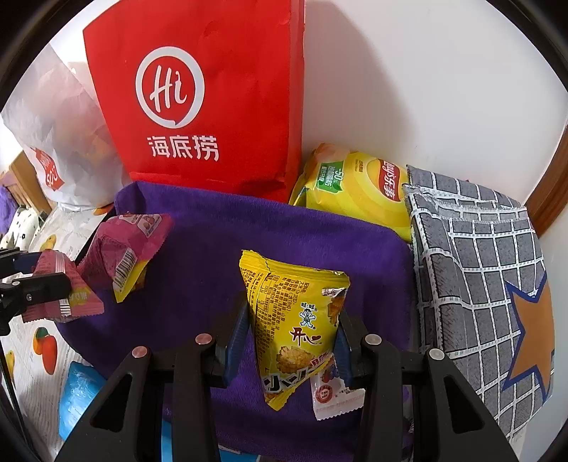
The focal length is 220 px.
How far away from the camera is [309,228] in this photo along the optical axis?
0.705 ft

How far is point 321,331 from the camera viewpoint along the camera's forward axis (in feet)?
0.28

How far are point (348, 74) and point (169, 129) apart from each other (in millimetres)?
206

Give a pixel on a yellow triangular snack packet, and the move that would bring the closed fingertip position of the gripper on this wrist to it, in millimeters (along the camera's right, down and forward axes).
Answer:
(295, 320), offset (2, -4, -43)

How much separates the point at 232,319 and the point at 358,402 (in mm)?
101

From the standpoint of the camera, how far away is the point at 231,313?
0.315 feet

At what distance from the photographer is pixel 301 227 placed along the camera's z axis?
217 mm

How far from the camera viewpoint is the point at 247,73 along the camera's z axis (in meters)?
0.12

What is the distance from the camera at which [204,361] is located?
0.220 feet

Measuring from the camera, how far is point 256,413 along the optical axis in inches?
4.94

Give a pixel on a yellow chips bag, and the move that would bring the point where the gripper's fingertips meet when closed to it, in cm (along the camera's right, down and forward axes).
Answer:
(359, 192), offset (7.4, -8.9, 9.2)

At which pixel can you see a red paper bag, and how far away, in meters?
(206,96), 0.139 meters

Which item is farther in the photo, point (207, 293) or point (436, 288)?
point (207, 293)

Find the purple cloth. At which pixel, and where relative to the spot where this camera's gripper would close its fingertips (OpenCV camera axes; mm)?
(213,249), offset (-78, -29, 85)

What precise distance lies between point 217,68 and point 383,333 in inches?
9.33

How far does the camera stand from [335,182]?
22.2cm

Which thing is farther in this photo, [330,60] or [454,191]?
[454,191]

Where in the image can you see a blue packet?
(78, 398)

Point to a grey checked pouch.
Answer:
(479, 270)

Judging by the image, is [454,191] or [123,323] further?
[454,191]

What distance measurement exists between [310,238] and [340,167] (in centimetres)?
9.0

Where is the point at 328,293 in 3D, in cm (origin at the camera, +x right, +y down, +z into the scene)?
(1.5, 2.0, 8.0)

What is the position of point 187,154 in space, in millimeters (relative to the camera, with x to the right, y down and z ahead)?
(-103, -89, 193)
